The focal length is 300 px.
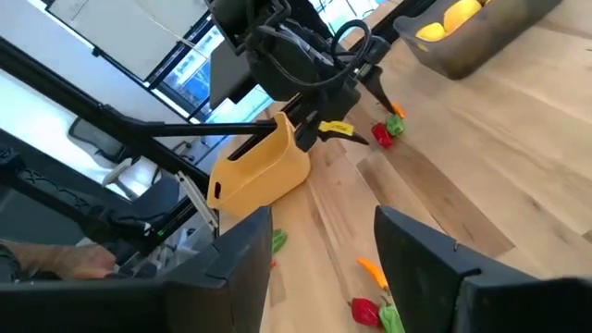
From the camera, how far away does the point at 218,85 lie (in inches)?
39.79

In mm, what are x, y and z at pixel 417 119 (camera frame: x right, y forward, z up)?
(174, 454, 73)

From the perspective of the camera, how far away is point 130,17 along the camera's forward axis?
8.637ft

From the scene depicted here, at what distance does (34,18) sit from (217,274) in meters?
3.570

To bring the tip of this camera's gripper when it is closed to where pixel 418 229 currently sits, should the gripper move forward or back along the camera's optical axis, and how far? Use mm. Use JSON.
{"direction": "back", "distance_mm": 24}

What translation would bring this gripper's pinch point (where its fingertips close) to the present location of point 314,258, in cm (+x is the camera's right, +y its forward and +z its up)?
(0.7, 32.1, -11.1)

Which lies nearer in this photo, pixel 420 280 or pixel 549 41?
pixel 420 280

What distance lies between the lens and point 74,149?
2.951 metres

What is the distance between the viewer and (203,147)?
10.541 feet

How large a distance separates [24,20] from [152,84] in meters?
1.045

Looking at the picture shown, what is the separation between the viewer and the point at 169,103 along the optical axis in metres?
3.209

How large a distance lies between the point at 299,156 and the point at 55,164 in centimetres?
228.7

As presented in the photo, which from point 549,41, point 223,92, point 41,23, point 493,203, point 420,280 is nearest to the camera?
point 420,280

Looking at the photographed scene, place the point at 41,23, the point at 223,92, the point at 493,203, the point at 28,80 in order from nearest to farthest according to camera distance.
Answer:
the point at 493,203 < the point at 28,80 < the point at 223,92 < the point at 41,23

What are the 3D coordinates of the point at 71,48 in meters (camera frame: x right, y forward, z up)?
(-2.091, 2.691, 1.083)

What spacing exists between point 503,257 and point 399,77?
13.98 inches

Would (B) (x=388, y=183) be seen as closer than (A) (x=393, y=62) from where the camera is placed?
Yes

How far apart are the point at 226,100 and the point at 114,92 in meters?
2.698

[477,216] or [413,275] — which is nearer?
[413,275]

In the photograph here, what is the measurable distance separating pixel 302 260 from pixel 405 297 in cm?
37.5

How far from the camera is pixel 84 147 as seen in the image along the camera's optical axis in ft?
10.060

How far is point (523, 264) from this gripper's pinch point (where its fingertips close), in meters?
0.262

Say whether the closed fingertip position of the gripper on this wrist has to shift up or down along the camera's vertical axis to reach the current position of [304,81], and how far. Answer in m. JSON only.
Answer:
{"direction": "up", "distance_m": 0.111}

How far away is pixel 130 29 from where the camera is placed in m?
2.684

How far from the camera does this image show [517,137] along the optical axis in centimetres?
34.1

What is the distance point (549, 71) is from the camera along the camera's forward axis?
36.0cm

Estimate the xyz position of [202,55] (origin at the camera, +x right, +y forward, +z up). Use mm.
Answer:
(-1001, 2983, 1119)
